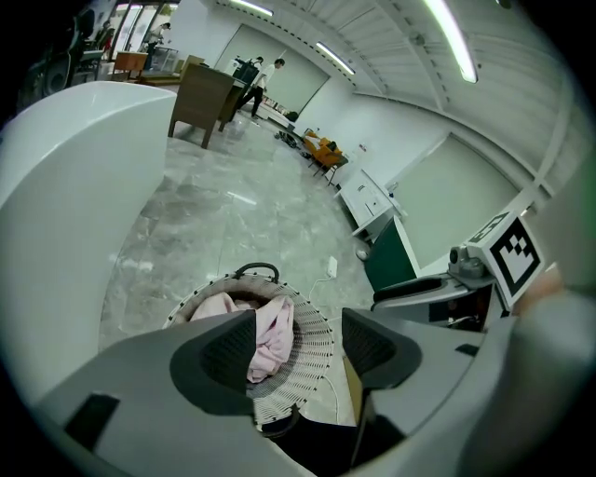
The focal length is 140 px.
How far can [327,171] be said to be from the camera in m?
3.296

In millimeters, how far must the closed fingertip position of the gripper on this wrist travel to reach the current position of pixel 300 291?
867

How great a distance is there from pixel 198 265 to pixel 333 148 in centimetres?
400.4

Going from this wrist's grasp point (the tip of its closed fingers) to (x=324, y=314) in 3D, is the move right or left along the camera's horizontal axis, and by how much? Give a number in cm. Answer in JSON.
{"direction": "right", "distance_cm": 16.1}

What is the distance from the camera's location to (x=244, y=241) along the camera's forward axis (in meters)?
0.869

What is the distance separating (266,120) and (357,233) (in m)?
4.624

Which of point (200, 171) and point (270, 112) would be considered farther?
point (270, 112)

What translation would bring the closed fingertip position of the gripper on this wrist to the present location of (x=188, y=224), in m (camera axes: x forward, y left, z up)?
(0.575, 0.655, 0.145)

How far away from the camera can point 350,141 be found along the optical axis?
3303mm

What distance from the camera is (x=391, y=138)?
7.687 feet

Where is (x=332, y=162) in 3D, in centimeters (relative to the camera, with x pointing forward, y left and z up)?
(278.0, -68.9, 167.3)

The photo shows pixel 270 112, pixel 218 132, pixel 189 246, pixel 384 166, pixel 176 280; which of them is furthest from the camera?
pixel 270 112

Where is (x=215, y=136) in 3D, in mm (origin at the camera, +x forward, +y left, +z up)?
(1394, 1085, 1319)

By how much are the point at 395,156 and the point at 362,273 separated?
2.428 metres

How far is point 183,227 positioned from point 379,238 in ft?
6.163

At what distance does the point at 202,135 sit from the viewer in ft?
4.053

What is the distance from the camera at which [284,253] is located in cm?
103.3

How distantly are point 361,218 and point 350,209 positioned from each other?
0.305 m

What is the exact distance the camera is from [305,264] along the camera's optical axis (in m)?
1.117

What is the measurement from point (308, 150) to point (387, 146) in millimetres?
2245

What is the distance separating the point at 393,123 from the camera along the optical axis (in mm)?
2313

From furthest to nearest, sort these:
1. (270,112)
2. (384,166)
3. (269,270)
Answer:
(270,112)
(384,166)
(269,270)

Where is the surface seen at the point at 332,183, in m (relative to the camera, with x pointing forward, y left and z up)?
(3.317, -0.794, 1.417)

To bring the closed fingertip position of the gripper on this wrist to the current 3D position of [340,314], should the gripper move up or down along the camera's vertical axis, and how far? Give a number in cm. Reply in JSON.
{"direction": "down", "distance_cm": 54.3}

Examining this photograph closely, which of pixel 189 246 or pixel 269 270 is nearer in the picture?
pixel 189 246

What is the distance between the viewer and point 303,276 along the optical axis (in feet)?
3.354

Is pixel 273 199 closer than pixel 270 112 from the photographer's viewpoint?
Yes
